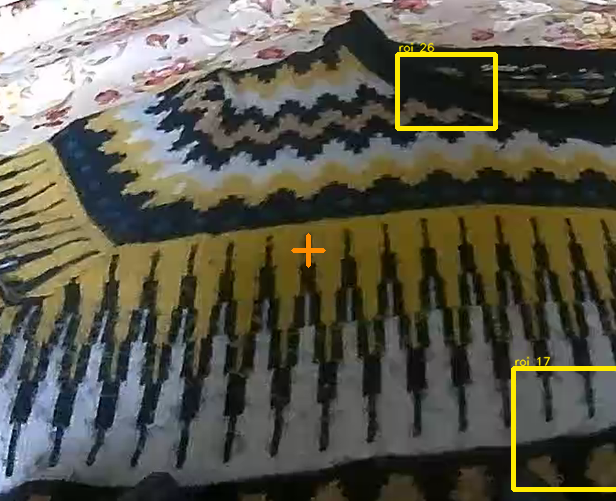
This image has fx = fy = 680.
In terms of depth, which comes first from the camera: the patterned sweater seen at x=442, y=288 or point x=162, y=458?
Point x=162, y=458.

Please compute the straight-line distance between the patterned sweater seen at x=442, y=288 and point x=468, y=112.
About 9.8 centimeters.

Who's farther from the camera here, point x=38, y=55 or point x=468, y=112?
Point x=38, y=55.

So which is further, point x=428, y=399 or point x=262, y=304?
Point x=262, y=304.

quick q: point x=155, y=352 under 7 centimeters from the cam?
Nope.

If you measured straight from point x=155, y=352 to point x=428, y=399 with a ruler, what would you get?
About 6.8 centimeters.

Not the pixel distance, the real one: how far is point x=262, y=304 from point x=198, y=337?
About 2.0 centimeters.

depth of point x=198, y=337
About 17.2 centimeters.

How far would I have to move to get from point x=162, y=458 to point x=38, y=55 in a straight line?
About 26.5 centimeters.

